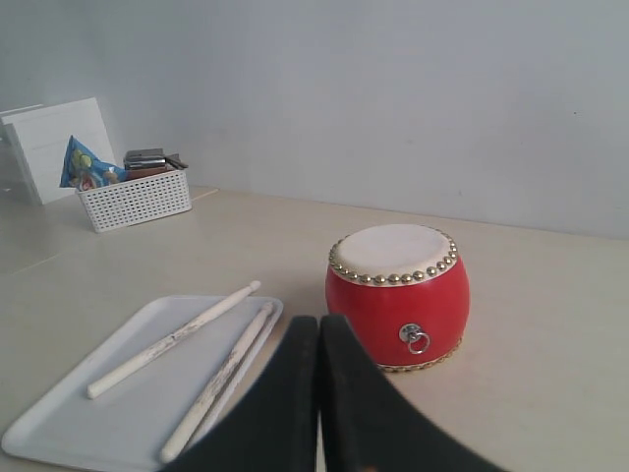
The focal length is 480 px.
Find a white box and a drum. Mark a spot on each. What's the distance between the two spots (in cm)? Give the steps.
White box: at (49, 147), depth ≈ 132.0 cm
Drum: at (398, 293), depth ≈ 41.1 cm
Offset across the image ≈ 82.3 cm
Depth offset = 132.0 - 41.1 = 90.9 cm
Straight-line distance = √(offset across the image² + depth offset²) = √(82.3² + 90.9²) = 122.6 cm
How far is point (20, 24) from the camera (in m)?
1.417
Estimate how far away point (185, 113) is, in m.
1.106
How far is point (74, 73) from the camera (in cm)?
134.3
